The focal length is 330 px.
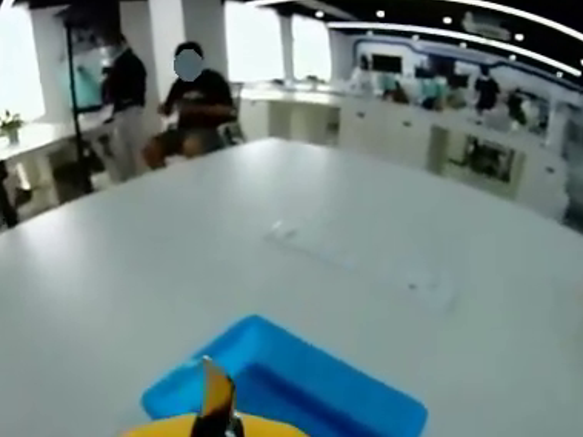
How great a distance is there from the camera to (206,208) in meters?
0.590

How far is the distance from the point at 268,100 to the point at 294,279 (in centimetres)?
260.1

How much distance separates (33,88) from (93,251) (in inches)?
146.44

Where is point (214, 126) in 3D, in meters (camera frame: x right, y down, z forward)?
(-0.486, -0.615, 2.064)

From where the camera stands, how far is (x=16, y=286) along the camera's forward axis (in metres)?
0.337

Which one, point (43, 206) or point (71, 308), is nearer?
point (71, 308)

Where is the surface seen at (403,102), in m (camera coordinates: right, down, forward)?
(1.746, -1.737, 4.499)

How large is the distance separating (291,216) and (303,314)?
25.1cm

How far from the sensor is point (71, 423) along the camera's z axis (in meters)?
0.186

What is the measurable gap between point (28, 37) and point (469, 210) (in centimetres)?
420.0

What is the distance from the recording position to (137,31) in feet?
10.722

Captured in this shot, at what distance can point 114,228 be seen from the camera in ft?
1.669

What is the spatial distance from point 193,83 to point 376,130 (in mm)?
1347

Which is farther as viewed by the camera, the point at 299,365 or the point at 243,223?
the point at 243,223

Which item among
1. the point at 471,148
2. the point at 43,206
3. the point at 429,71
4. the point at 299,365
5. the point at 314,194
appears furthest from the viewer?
the point at 429,71

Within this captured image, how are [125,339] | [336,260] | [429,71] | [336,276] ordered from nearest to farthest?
[125,339] → [336,276] → [336,260] → [429,71]

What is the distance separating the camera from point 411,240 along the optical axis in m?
0.515

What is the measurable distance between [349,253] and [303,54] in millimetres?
5449

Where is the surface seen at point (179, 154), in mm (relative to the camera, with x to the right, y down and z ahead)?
(-726, -437, 2046)

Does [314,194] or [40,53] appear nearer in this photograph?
[314,194]

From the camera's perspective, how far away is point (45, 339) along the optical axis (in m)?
0.265

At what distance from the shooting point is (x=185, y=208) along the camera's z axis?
0.588 meters

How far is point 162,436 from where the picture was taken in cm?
7.1
